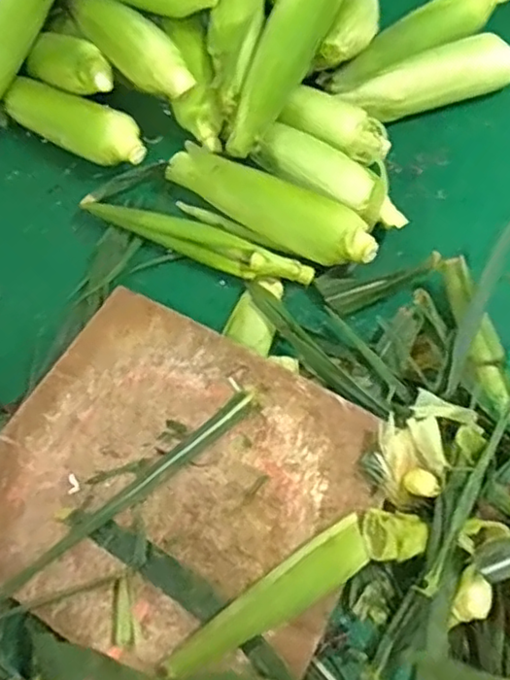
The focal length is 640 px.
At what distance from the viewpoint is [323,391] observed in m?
0.550

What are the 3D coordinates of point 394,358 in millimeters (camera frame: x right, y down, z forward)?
(121, 15, 571)

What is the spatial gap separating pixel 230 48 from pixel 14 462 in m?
0.458

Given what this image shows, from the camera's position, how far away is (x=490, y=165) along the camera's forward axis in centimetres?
67.0

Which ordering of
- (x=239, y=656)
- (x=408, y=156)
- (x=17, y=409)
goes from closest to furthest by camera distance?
(x=239, y=656) → (x=17, y=409) → (x=408, y=156)

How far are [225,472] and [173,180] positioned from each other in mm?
306

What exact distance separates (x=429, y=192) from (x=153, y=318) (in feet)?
1.009

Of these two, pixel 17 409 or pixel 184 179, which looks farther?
pixel 184 179

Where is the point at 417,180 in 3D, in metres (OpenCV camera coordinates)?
(0.166, -0.164, 0.654)

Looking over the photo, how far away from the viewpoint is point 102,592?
0.483 meters

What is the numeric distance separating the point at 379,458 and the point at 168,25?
52.0 centimetres

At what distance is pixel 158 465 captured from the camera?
526 millimetres

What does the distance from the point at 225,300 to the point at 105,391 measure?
0.475 ft

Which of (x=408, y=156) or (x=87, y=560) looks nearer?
(x=87, y=560)

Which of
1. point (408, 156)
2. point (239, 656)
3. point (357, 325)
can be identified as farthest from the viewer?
point (408, 156)

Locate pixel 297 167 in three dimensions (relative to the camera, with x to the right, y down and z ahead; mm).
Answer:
(45, -180, 661)

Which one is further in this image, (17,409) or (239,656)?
(17,409)

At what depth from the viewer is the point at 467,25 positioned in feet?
2.349

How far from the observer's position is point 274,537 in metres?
0.503

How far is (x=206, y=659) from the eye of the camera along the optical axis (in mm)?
450

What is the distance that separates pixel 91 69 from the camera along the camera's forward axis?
64.9cm

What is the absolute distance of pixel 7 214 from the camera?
2.273ft

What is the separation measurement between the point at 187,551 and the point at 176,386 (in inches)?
5.28
